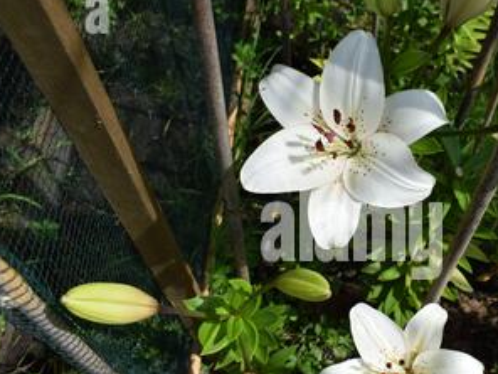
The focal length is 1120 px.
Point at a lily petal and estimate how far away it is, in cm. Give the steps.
Position in the image: (354, 86)
Edge pixels: (347, 133), (357, 31)
Size in pixels = sqrt((357 - 347)^2 + (133 - 31)^2) = 102 px
Physical size: about 8.1 cm
Distance = focal length * physical size / size in pixels = 1120 * 8.1 / 102 = 88.9 cm
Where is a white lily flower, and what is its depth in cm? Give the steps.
Position in the image: (344, 140)
Edge pixels: (310, 228), (377, 48)
Size in pixels = sqrt((377 - 310)^2 + (228 - 48)^2) = 192 px
Physical size: about 15.3 cm
Distance = focal length * physical size / size in pixels = 1120 * 15.3 / 192 = 89.2 cm
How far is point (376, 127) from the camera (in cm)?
89.9
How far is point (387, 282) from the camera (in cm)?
120.2
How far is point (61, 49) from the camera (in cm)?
75.7
